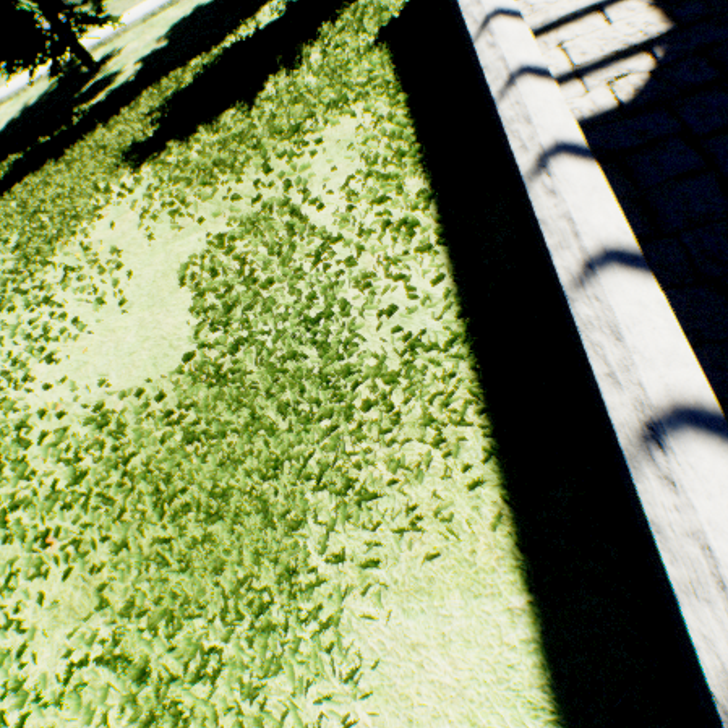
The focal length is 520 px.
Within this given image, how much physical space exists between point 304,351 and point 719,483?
284 centimetres

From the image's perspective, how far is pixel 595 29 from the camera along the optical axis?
4.49 meters

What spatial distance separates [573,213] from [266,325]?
2647 millimetres

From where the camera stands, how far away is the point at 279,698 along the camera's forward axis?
2.90 meters

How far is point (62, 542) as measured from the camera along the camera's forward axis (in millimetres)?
3999

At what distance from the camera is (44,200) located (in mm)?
8369

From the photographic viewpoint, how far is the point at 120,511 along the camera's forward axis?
386 centimetres

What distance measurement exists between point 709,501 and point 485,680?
1.41m

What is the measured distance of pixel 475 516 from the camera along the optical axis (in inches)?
119

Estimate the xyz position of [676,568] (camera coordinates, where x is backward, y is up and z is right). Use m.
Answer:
(-1.87, -0.67, 1.02)

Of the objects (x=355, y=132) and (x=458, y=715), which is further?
(x=355, y=132)

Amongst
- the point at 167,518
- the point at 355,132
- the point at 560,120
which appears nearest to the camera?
the point at 560,120

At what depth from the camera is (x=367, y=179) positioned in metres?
5.05

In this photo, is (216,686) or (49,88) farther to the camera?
(49,88)

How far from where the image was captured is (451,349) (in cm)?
364

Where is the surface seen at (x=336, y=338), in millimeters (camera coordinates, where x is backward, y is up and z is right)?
(-4034, 212, -233)

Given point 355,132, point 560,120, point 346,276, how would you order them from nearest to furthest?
point 560,120, point 346,276, point 355,132

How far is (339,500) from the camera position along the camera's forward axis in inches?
128

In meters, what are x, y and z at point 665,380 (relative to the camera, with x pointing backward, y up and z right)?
(-2.10, -0.05, 1.13)

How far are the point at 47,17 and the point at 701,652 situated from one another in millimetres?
17878

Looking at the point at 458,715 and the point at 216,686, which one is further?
the point at 216,686

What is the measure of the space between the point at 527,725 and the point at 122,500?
9.85ft

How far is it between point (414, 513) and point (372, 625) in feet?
2.09
